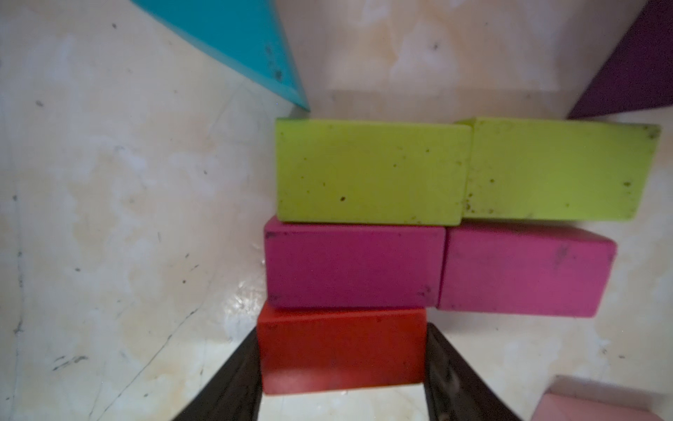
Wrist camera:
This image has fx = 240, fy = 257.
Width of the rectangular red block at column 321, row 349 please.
2.9 centimetres

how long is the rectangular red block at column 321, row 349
6.0 centimetres

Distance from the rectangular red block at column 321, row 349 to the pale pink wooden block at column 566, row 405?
11.8 centimetres

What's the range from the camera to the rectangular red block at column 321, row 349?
8.4 centimetres

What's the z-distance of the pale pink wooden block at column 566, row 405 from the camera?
10.7 centimetres

